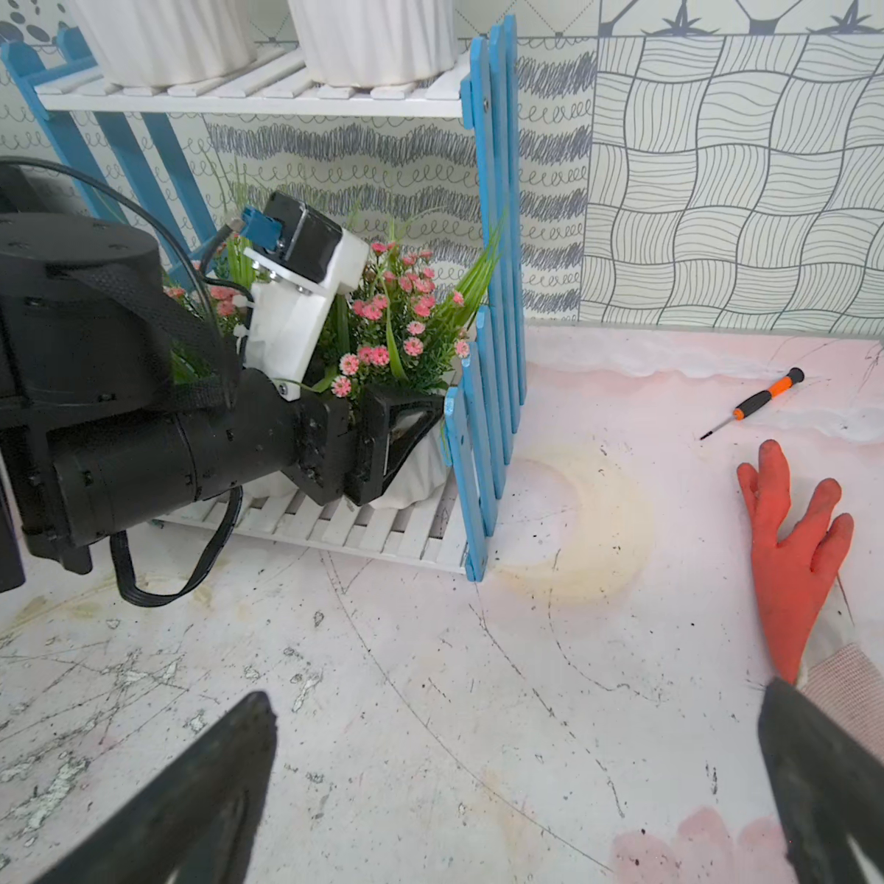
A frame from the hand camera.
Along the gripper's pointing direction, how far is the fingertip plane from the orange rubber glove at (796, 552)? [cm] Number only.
22.0

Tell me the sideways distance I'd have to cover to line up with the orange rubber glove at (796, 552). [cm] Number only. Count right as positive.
20.2

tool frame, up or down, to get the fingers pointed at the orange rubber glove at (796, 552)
down

